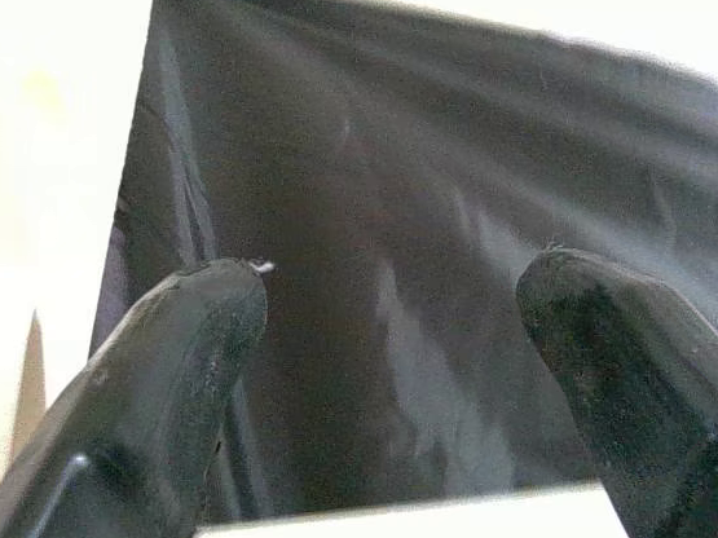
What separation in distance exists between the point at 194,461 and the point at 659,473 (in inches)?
2.32

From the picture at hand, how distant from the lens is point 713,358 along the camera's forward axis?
0.210 ft

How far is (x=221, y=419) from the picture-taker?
7.8 centimetres

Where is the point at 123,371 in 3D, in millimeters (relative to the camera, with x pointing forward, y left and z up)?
(61, 28, -12)

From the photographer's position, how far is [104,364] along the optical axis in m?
0.063

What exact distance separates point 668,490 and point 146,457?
62 millimetres

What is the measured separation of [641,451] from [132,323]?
69 millimetres

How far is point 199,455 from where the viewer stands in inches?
2.73

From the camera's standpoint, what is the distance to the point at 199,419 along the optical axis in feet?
0.225

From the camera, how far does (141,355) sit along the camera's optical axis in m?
0.064

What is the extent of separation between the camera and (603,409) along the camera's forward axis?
3.00 inches

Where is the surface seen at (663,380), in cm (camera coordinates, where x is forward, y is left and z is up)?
(6.5, -3.7, -1.4)

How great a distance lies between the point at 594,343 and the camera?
78mm

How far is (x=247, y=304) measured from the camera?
8.7 centimetres

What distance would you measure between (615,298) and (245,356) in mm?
58

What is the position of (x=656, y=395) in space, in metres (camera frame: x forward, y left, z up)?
(0.066, -0.037, -0.016)
